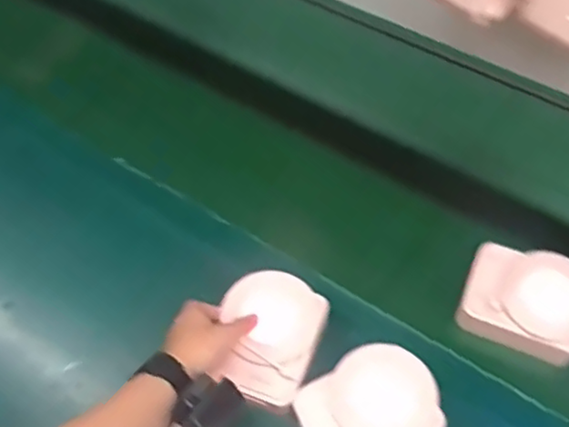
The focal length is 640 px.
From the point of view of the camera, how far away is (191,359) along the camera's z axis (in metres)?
0.58

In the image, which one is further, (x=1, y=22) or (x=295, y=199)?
(x=1, y=22)

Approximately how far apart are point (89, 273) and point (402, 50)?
0.53 metres

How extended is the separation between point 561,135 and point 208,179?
49.4cm

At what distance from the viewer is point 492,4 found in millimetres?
305

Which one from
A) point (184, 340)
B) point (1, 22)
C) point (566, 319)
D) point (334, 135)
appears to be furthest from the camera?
point (1, 22)

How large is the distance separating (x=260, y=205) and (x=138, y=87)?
9.35 inches

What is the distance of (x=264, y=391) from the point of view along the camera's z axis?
2.102 ft

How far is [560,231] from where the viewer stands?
0.90 m

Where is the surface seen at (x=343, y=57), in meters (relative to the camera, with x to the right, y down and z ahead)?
(0.084, -0.220, 0.908)

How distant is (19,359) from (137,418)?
1.211ft

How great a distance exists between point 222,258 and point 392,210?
0.866 ft

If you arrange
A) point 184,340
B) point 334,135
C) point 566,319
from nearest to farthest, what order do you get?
point 184,340, point 566,319, point 334,135

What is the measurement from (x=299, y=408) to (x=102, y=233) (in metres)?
0.37

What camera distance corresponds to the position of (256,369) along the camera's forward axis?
25.41 inches

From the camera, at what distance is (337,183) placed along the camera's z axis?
956 mm

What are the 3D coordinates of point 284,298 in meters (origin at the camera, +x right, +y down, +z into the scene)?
(0.000, 0.091, 0.688)

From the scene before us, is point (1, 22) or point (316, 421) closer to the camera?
point (316, 421)

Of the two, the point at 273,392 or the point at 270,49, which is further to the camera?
the point at 270,49

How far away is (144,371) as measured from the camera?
53.6 cm

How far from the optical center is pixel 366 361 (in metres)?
0.65

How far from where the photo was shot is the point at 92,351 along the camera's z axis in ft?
2.82

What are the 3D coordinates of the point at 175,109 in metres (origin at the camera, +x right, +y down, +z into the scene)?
(-0.143, -0.136, 0.847)
